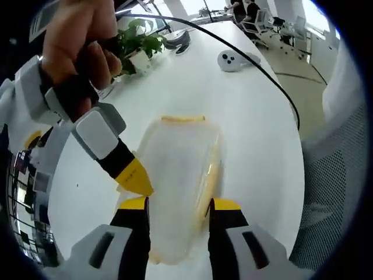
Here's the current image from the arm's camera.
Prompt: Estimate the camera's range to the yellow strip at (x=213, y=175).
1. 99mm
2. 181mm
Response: 2

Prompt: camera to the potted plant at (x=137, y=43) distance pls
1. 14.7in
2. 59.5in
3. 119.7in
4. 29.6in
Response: 1

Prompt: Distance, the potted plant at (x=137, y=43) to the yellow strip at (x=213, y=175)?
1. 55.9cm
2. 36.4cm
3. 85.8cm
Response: 1

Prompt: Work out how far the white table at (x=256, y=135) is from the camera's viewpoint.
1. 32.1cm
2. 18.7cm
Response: 2

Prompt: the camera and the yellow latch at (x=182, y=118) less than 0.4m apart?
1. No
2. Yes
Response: 2

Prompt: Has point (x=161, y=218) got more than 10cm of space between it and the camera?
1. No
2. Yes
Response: 2

